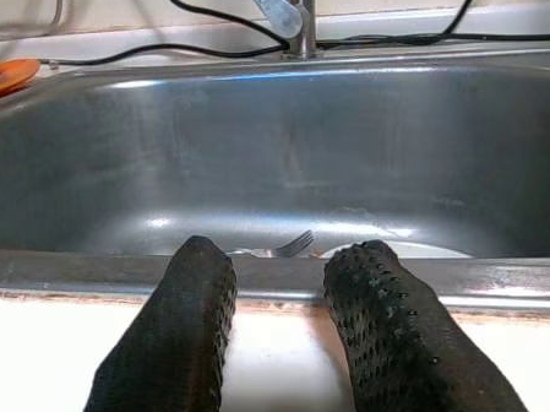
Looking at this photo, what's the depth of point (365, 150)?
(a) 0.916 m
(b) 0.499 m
b
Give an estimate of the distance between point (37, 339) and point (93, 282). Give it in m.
0.020 m
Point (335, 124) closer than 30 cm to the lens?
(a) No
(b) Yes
a
